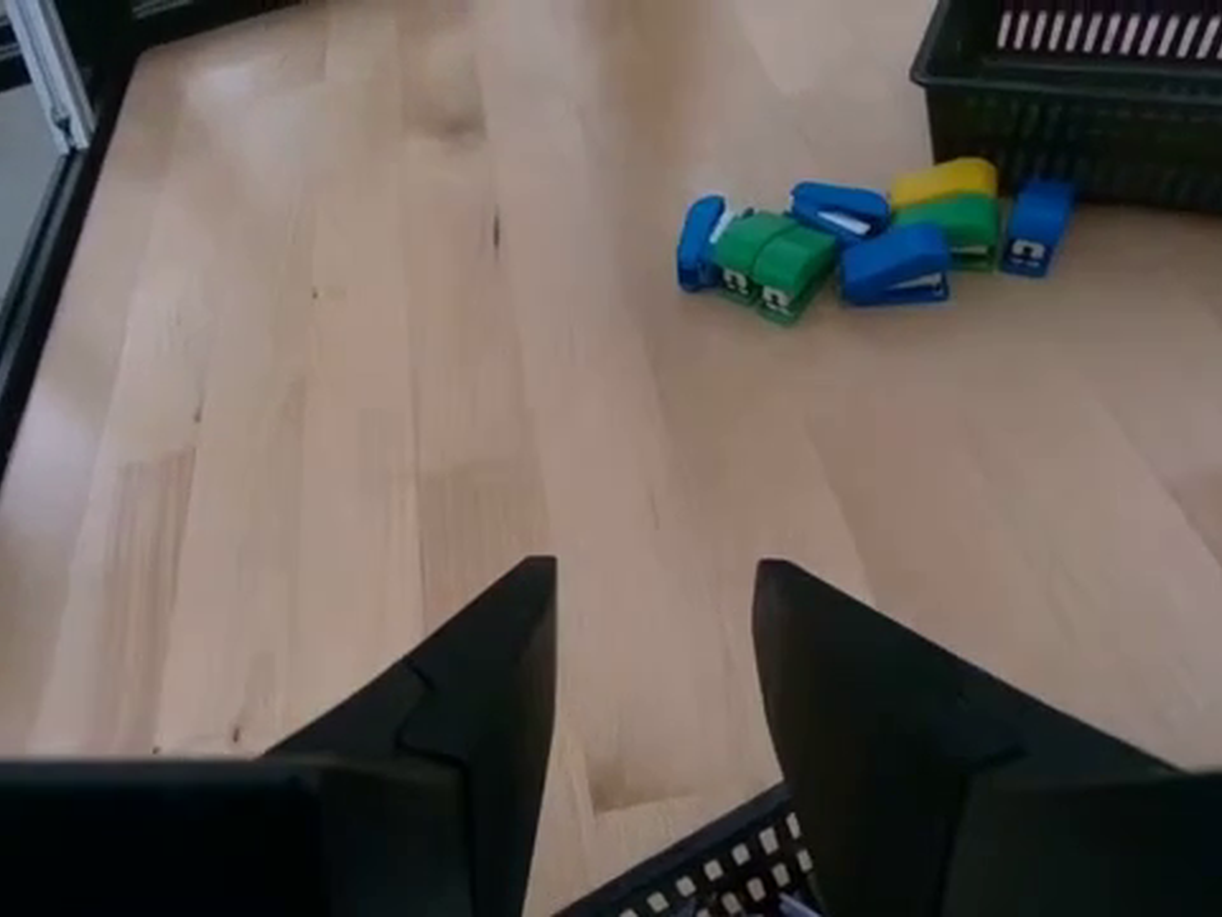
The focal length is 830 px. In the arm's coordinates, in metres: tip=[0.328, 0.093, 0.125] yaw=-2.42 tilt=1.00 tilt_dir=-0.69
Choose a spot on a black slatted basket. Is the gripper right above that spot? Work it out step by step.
Black slatted basket: at (1215, 105)
Spot straight below the gripper: (746, 821)
Offset right in the picture ≈ 0.176 m
Offset up in the picture ≈ 0.198 m
Picture right, in the arm's axes = (cos(yaw), sin(yaw)) = (cos(-2.42), sin(-2.42)) = (-0.751, -0.661)
Picture up, in the arm's axes = (-sin(yaw), cos(yaw)) = (0.661, -0.751)
Move = offset right * picture right + offset up * picture up = 0.176 * (-0.751, -0.661) + 0.198 * (0.661, -0.751) = (-0.001, -0.265) m
Target = tip + move = (0.328, 0.093) + (-0.001, -0.265) = (0.327, -0.172) m
Length of the move = sqrt((-0.001)^2 + (-0.265)^2) = 0.265 m
Lined up (within 0.02 m)? 0.265 >= 0.02, so no
